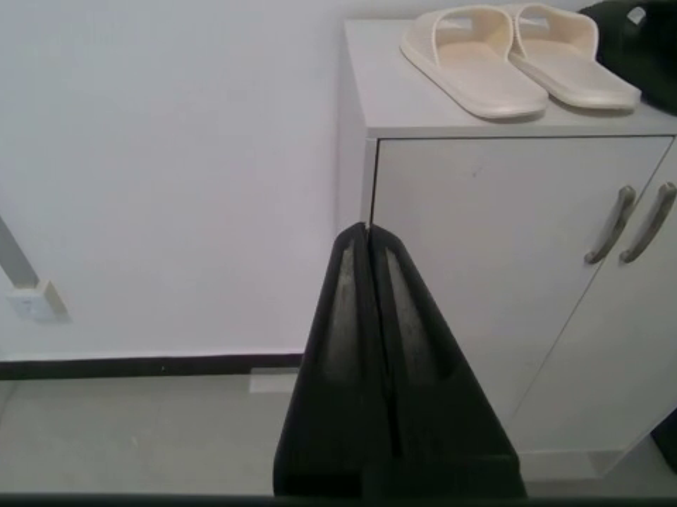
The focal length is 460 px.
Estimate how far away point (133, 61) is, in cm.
51.4
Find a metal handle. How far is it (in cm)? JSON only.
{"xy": [667, 190], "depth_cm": 35.4}
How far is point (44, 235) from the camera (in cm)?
67.3
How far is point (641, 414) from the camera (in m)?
0.63
